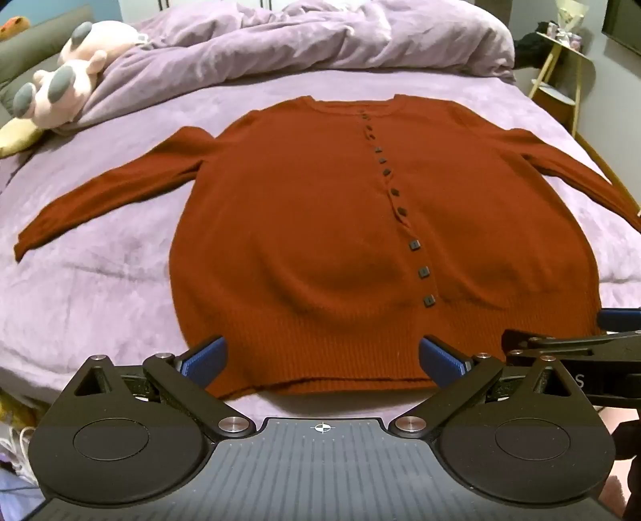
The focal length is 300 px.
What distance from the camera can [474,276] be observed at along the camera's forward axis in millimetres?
260

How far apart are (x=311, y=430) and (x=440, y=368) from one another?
0.07 metres

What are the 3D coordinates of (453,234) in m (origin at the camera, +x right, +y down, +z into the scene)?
(0.139, -0.030, 0.288)

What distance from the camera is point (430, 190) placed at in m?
0.33

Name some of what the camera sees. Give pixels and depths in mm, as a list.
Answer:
- purple bedspread (100, 289): 273 mm
- crumpled duvet (320, 36): 581 mm

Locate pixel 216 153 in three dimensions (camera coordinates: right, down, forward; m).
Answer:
(-0.148, -0.157, 0.390)

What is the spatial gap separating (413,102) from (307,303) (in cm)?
46.1

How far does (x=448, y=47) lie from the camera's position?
1.935 ft

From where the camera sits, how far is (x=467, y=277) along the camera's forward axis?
26.1 centimetres

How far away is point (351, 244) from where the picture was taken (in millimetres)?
282

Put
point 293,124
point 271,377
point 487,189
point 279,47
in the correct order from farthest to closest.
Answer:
point 279,47 > point 293,124 > point 487,189 > point 271,377

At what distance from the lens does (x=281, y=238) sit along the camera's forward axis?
0.29 metres

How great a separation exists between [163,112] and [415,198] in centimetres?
60.3

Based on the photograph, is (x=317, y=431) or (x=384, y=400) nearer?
(x=317, y=431)

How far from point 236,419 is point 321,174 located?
1.054ft

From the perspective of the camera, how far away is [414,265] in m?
0.27

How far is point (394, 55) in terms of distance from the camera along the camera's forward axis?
61.6 centimetres
